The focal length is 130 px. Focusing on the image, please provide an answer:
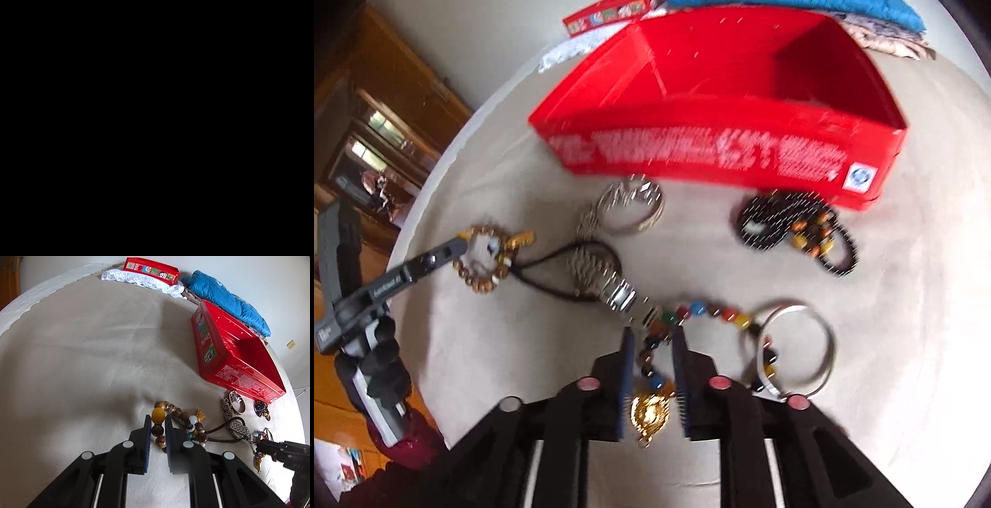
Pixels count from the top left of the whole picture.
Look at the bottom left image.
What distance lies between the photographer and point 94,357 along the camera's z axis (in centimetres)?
16.6

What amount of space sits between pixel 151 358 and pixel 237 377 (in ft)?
0.479

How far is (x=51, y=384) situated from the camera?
126 millimetres

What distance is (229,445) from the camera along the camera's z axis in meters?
0.161

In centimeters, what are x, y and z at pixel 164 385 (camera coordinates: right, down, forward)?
(1.3, 0.5, 17.9)

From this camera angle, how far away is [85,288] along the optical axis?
0.905 ft

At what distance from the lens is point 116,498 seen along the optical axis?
0.119 feet

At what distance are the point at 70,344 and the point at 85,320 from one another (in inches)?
2.61

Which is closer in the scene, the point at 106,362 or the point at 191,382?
the point at 106,362

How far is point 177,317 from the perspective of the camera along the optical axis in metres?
0.308

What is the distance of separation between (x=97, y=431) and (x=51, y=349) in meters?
0.139

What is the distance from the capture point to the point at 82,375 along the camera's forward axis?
0.148m

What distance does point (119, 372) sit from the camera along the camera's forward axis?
0.549 feet

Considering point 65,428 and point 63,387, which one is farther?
point 63,387

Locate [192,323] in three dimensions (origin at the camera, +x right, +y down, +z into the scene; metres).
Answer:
(0.095, -0.149, 0.307)

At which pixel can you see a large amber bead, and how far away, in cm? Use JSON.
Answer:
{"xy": [162, 417], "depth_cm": 11.6}

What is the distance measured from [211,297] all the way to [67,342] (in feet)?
1.653

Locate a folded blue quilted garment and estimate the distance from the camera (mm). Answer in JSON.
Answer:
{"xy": [224, 299], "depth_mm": 409}

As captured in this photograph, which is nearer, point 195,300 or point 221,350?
point 221,350
